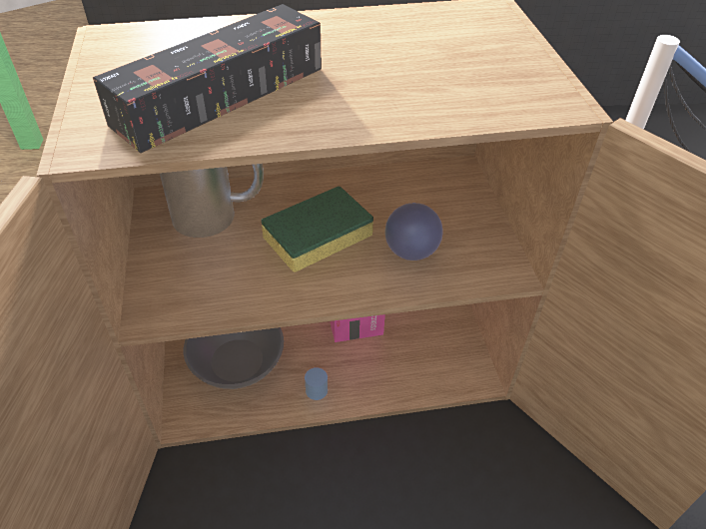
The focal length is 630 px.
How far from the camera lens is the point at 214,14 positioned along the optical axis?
1.03 meters

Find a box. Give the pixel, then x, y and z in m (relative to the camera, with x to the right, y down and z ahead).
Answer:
(208, 76), at (-0.103, -0.134, 0.446)

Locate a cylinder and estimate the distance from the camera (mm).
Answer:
(316, 383), 719 mm

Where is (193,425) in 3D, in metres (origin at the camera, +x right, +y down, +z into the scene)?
(-0.181, 0.183, 0.709)

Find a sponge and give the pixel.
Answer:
(317,228)

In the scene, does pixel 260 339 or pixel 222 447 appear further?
pixel 260 339

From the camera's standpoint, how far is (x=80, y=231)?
0.48 metres

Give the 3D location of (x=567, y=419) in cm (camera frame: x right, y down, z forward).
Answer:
(23.0, 16.7, 67.9)

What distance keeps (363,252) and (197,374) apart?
24.5cm

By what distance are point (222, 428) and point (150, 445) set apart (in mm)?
80

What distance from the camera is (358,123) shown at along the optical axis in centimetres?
47.1

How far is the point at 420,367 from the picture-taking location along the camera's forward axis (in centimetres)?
77.0

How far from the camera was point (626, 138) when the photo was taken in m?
0.47

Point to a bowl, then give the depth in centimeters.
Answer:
(234, 356), 77.1 centimeters

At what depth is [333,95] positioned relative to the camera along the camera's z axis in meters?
0.50

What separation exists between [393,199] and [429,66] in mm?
195

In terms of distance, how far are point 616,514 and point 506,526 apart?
11.7 centimetres

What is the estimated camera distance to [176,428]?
70.6cm

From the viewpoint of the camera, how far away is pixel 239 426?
70.9 centimetres

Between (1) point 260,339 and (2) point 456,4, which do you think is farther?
(1) point 260,339

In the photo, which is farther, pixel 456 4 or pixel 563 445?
pixel 563 445
